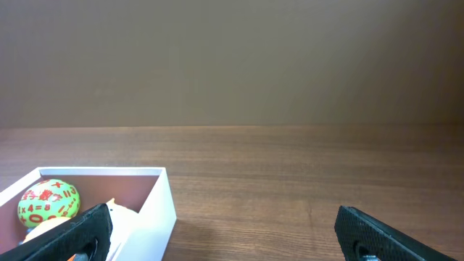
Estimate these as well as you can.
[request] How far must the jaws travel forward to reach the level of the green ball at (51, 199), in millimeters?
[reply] Around 151 mm
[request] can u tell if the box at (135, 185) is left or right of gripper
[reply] Left
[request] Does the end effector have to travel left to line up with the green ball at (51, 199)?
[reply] Yes
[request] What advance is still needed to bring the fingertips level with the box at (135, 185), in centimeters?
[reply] Around 19.0 cm
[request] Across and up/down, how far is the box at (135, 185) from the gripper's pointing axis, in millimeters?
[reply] 131 mm to the left, then 133 mm down
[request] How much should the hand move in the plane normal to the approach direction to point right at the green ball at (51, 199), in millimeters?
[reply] 221 mm to the left, then 126 mm down
